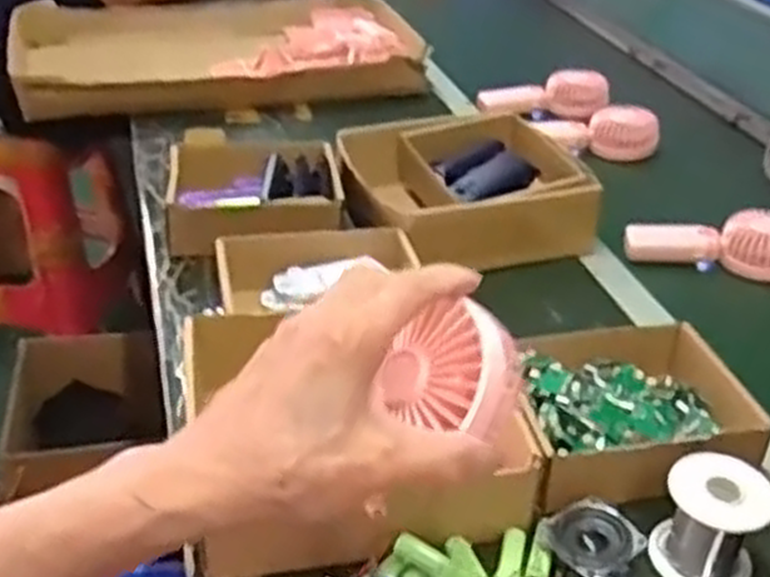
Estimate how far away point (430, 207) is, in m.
0.918
